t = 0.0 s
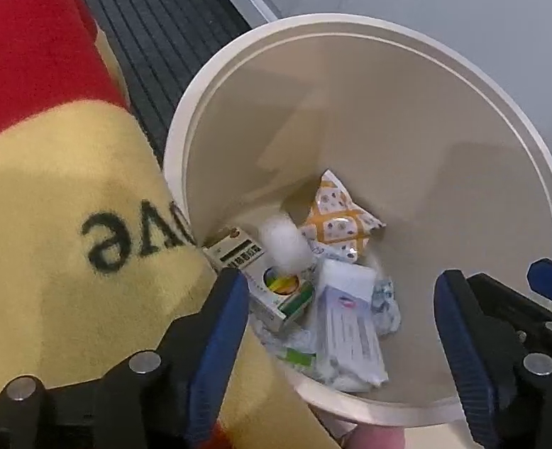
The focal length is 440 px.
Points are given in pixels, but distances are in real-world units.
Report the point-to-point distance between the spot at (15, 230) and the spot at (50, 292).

approx 21 mm

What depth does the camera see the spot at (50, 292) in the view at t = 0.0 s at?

The spot at (50, 292) in the view at t = 0.0 s sits about 108 mm away.

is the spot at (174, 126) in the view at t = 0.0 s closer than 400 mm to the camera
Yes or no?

yes

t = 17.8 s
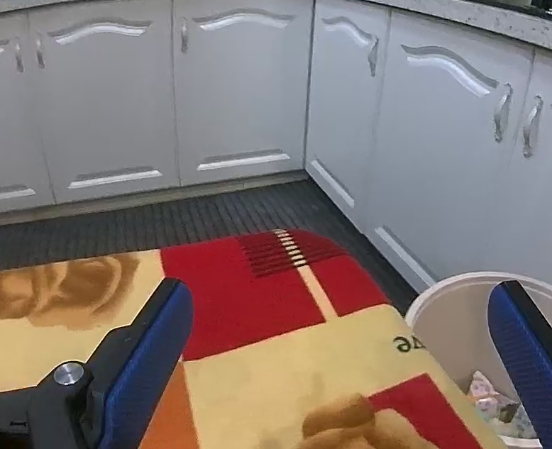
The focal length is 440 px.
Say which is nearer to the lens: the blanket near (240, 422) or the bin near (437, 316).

The blanket, by the look of it.

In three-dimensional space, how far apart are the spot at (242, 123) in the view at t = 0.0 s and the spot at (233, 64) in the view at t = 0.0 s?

Looks like 67 mm.

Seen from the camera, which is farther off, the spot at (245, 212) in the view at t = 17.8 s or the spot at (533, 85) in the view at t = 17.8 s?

The spot at (245, 212) in the view at t = 17.8 s, by depth.

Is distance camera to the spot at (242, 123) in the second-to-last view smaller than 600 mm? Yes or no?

yes

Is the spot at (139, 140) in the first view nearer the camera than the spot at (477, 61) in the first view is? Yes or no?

yes

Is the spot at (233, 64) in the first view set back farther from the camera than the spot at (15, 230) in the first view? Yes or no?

yes

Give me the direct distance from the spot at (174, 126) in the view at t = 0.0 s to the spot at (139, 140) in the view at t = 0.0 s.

I'd say 73 mm.

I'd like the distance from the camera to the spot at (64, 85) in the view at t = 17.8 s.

Around 1195 mm.

